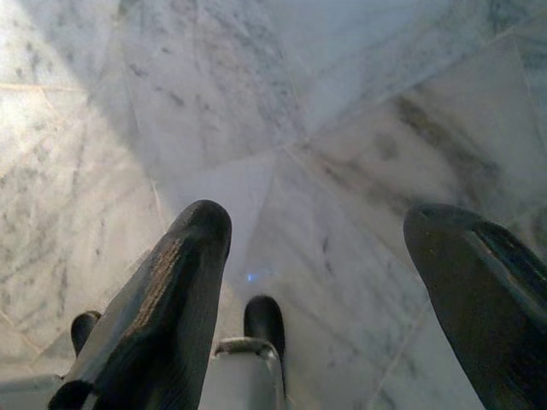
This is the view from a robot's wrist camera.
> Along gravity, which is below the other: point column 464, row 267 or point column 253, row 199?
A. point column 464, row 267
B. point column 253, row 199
B
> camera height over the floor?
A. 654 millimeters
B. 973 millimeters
A
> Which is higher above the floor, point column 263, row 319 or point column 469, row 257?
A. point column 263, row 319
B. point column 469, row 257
B
